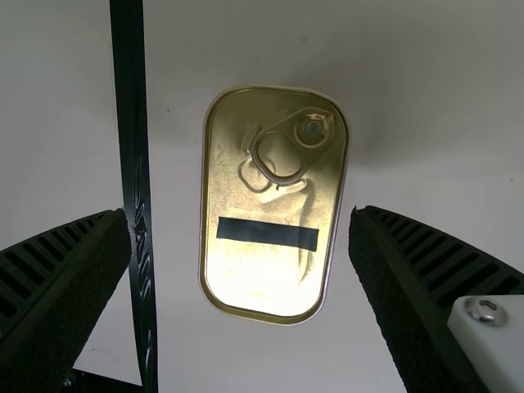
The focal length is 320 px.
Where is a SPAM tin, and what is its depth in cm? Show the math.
Position in the image: (263, 282)
Edges: (262, 320), (279, 87)
Apparent size = √((279 - 262)² + (320 - 87)²) = 234 px
Physical size ≈ 10.0 cm
Distance = focal length · physical size / apparent size = 320 · 10.0 / 234 = 13.7 cm
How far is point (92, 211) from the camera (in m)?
0.205
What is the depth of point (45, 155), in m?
0.199
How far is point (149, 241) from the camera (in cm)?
20.4
